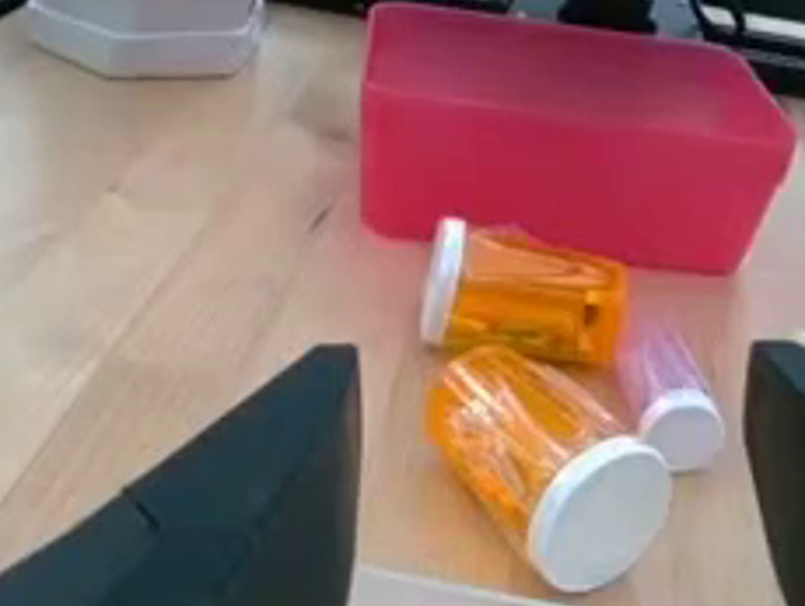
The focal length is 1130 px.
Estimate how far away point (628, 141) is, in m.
0.45
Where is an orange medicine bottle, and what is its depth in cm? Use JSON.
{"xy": [568, 485], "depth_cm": 29.2}
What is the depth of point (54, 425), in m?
0.34
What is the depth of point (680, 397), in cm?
35.9
